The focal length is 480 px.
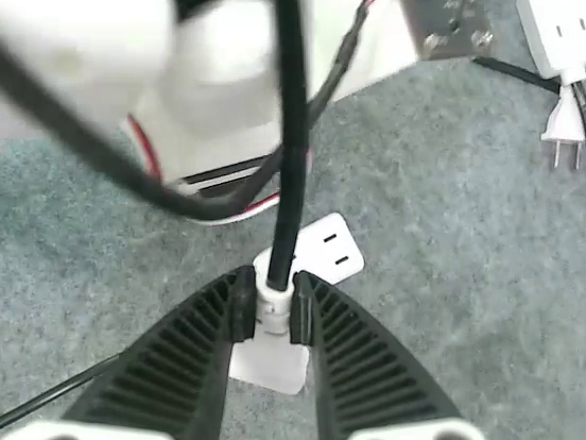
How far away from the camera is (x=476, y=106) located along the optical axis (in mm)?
262

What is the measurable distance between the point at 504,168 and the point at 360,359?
208mm

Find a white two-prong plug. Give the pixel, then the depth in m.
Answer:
(275, 310), 0.118 m

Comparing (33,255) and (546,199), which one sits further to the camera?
(546,199)

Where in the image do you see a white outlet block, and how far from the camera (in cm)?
[329,250], 23.0 cm

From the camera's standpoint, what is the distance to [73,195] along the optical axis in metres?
0.238

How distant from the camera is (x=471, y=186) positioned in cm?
26.3

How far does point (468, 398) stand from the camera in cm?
26.4

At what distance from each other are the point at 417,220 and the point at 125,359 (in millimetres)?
196

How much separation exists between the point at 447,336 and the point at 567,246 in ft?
0.286

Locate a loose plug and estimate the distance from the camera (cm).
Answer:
[558,129], 25.7 cm

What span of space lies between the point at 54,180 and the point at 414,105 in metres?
0.188

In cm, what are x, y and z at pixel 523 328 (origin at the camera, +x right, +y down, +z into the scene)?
(12.9, 6.1, 26.7)

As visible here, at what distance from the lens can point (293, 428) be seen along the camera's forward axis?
0.252 meters

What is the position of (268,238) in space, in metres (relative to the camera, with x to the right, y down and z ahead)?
(-0.013, 0.010, 0.250)

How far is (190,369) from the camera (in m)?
0.092

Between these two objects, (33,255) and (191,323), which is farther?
(33,255)

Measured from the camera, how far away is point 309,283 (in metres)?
0.116

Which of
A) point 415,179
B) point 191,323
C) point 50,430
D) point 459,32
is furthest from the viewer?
point 415,179

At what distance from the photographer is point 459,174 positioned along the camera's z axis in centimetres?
26.2
